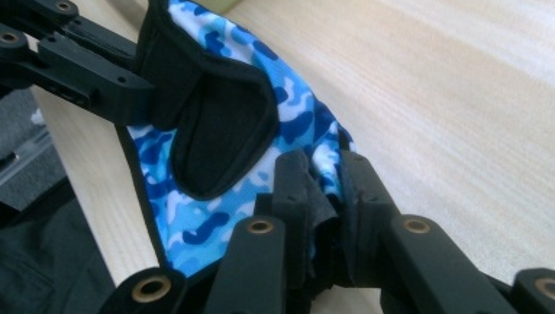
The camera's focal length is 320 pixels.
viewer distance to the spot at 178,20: 10.4 centimeters
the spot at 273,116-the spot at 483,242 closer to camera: the spot at 273,116
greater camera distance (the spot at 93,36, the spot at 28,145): the spot at 28,145
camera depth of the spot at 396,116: 13.6 centimeters
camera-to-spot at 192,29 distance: 10.3 centimeters
